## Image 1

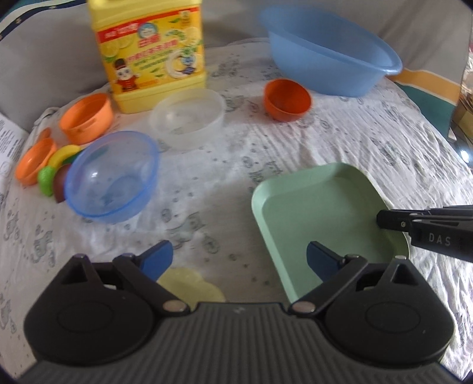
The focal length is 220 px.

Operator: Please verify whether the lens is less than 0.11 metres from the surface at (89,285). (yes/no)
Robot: Yes
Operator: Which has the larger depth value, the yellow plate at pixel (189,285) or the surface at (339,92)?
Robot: The surface at (339,92)
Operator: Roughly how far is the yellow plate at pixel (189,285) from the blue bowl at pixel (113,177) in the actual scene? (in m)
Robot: About 0.158 metres
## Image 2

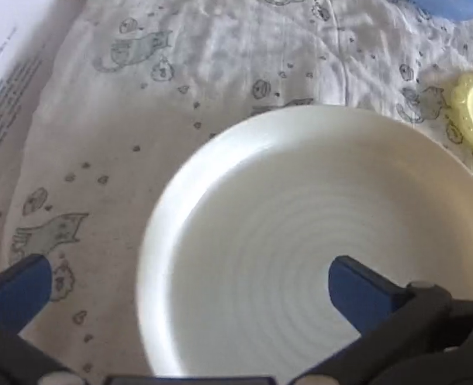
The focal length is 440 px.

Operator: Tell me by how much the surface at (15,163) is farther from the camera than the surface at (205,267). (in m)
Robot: About 0.058 metres
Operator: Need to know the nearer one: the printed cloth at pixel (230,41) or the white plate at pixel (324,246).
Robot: The white plate
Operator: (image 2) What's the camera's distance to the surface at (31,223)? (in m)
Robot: About 0.200 metres
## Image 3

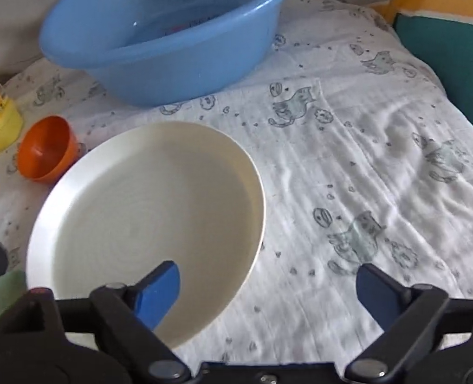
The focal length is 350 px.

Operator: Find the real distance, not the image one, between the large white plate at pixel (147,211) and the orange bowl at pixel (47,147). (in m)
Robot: About 0.142 metres
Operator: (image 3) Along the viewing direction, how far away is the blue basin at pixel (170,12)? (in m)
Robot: About 0.412 metres
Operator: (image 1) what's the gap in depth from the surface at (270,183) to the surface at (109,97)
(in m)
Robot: About 0.115 metres
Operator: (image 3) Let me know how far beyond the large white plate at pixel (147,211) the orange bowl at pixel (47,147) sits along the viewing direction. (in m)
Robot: About 0.050 metres
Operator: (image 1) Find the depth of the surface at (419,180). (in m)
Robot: About 0.230 metres
